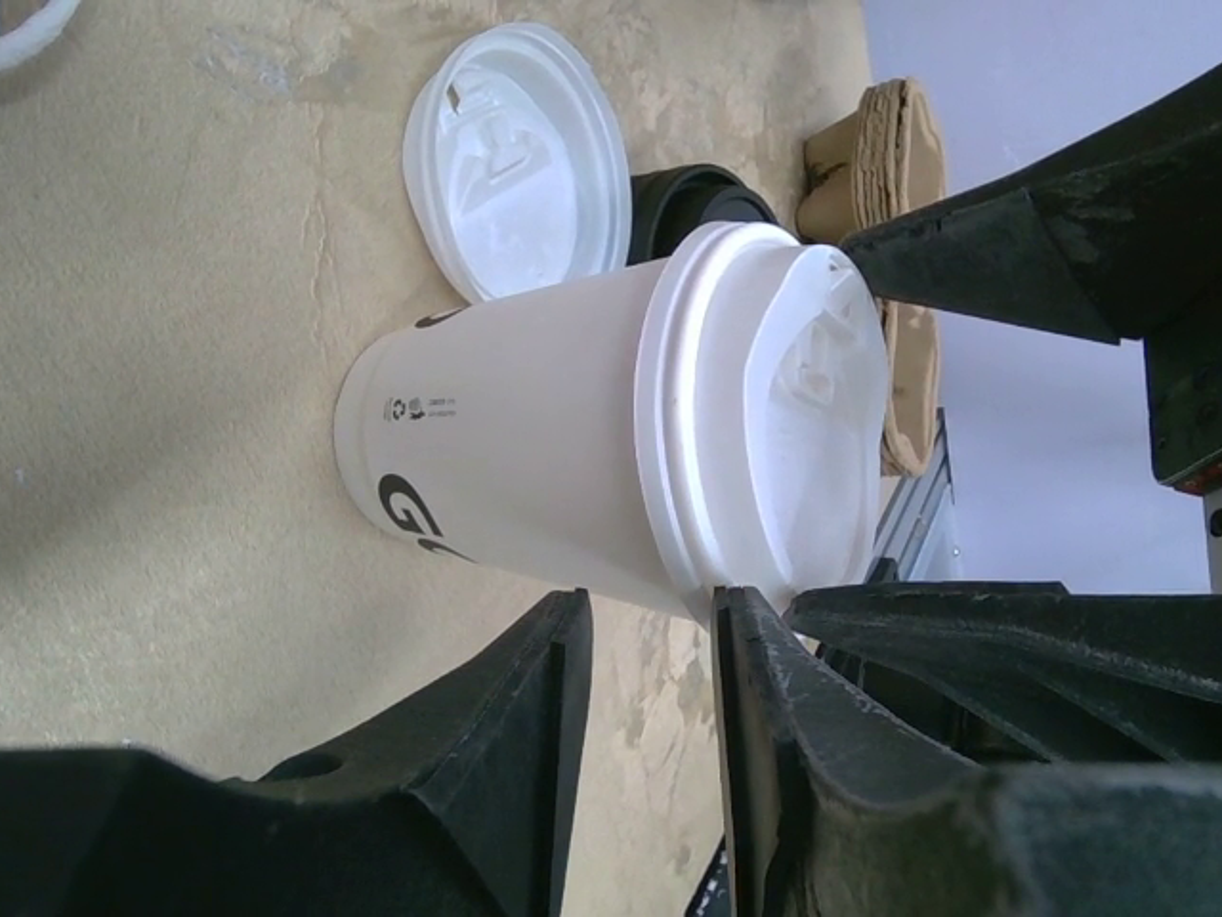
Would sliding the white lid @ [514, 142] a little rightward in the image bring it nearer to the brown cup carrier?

Yes.

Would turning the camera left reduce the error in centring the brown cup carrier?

No.

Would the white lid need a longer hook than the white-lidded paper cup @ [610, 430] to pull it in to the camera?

Yes.

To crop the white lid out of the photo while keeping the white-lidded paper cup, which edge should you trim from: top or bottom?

Top.

